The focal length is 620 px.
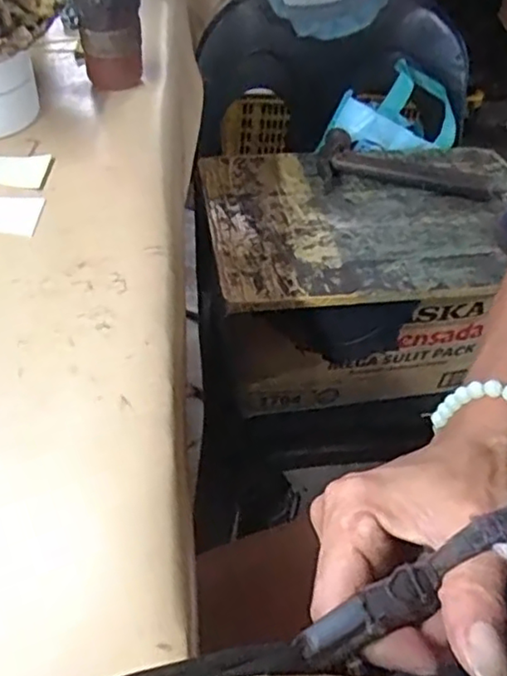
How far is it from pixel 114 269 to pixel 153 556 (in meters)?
0.166

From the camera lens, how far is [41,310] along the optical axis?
340 mm

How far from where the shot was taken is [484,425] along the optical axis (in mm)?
278

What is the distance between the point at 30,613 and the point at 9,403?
0.315ft

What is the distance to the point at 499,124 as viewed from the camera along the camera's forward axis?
2.180m

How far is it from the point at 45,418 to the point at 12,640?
93 mm

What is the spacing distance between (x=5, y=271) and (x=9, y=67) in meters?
0.163

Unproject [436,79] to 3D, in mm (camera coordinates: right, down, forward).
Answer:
(251, -354, 825)

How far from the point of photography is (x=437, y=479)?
0.797 ft

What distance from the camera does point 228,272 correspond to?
572 mm

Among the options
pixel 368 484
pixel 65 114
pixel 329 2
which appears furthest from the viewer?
pixel 329 2

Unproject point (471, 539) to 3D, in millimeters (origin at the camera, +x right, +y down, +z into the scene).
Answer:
(70, 64, 213)

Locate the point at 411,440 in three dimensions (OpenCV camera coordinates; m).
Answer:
(0.194, 0.124, 0.797)

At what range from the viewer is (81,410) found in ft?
0.976

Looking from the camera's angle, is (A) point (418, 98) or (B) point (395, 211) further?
(A) point (418, 98)

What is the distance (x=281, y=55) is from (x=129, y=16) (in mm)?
379

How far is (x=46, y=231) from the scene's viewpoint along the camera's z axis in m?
0.382

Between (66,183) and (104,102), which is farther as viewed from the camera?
(104,102)

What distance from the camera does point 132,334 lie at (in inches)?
12.90

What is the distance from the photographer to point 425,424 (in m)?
0.780

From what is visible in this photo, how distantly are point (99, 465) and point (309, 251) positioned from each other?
382 mm

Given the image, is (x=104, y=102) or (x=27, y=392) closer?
(x=27, y=392)

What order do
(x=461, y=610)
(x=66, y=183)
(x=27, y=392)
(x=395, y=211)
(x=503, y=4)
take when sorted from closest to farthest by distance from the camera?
(x=461, y=610) → (x=27, y=392) → (x=66, y=183) → (x=395, y=211) → (x=503, y=4)
